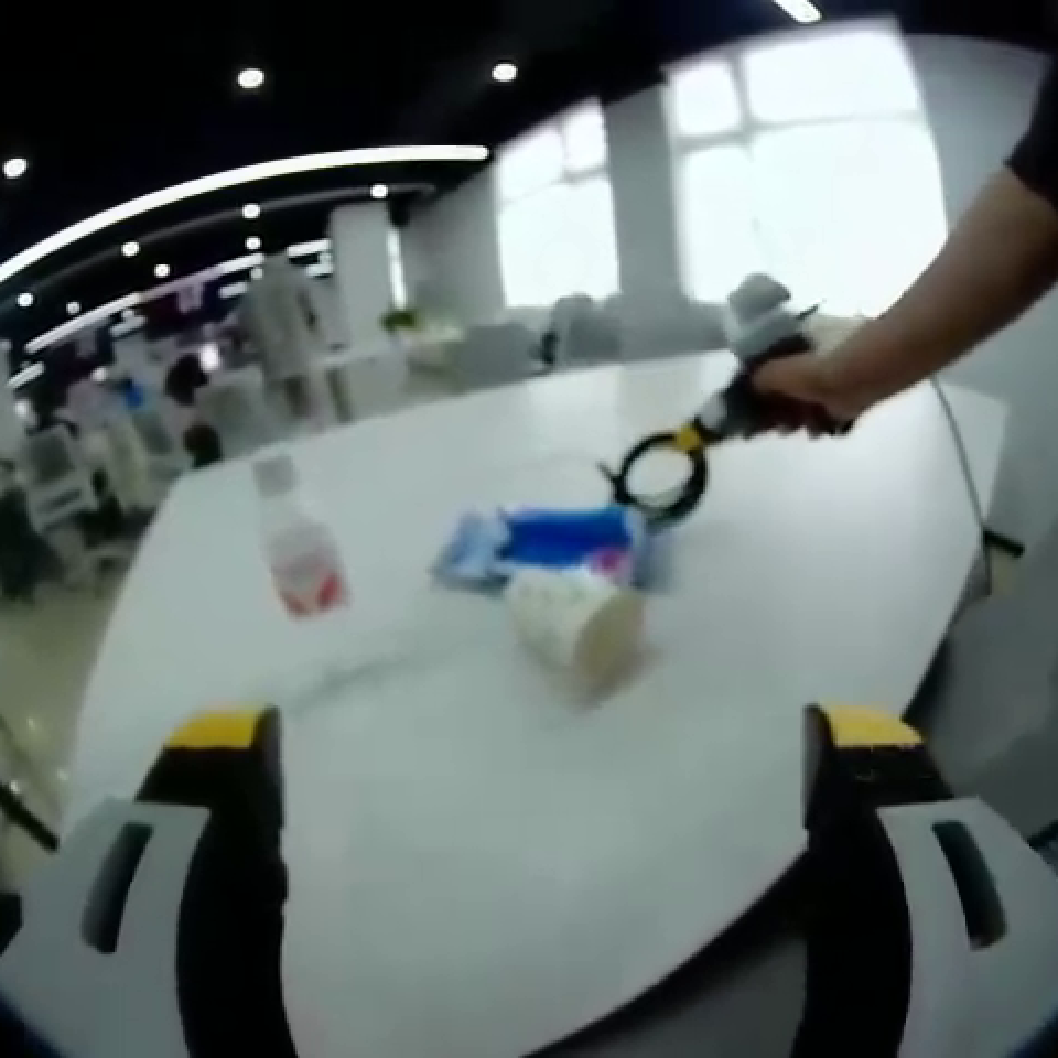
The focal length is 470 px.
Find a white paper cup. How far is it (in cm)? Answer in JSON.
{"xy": [578, 622], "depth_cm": 28.4}
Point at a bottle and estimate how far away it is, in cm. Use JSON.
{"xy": [300, 549], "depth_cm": 28.1}
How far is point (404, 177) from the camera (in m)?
4.38
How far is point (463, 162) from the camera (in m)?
4.32
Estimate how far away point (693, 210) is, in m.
2.48
